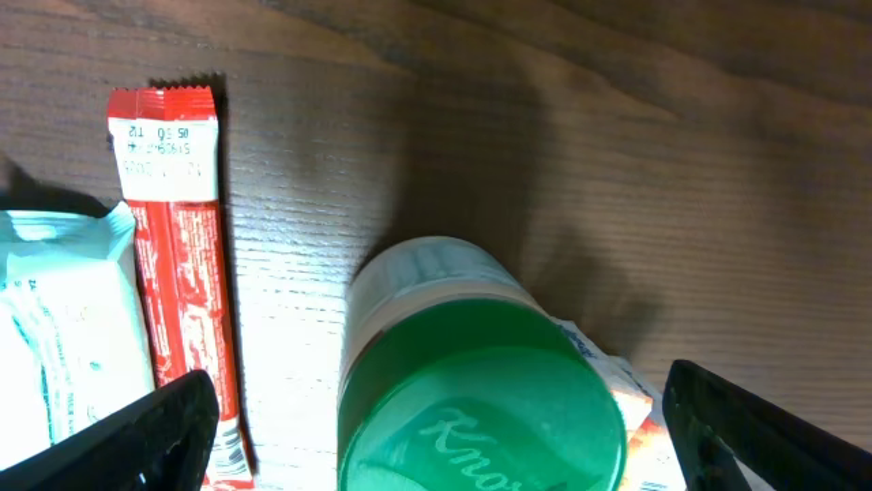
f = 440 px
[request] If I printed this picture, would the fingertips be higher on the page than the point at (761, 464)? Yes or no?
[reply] Yes.
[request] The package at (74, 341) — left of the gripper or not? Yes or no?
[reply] Yes.
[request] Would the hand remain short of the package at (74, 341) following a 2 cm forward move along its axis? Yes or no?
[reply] Yes.
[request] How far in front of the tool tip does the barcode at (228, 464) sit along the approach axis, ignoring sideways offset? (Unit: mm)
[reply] Around 47 mm.
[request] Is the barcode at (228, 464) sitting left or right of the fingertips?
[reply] Left.
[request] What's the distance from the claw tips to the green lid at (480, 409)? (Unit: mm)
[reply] Around 13 mm.
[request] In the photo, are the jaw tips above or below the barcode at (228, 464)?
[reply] Above.
